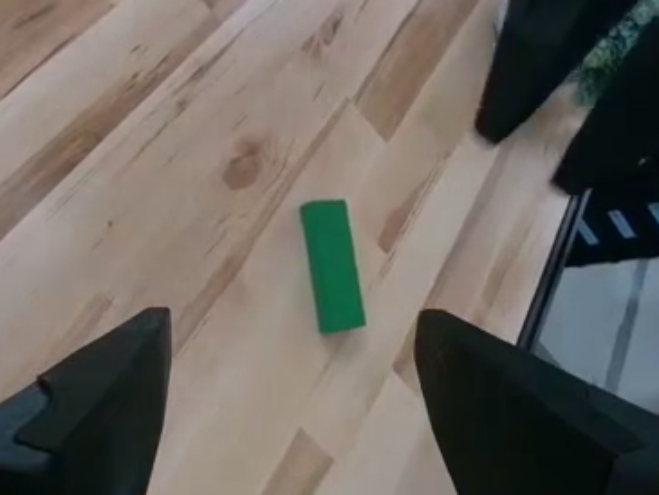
Prompt: Which side would I find the green bar block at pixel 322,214 on relative to my fingers, left or right?
Response: right

Prompt: How far must the end effector move forward until its tips are level with the green bar block?
Response: about 23.1 centimetres

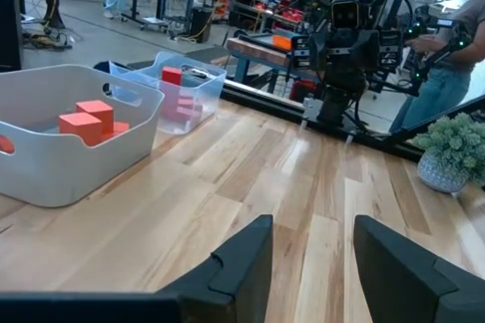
Prompt: Which side would I find the red block at pixel 80,124 on relative to my fingers, left or right?
Response: left

Prompt: How far must the end effector move forward until its tips are level with the red block at pixel 80,124?
Response: about 22.8 centimetres

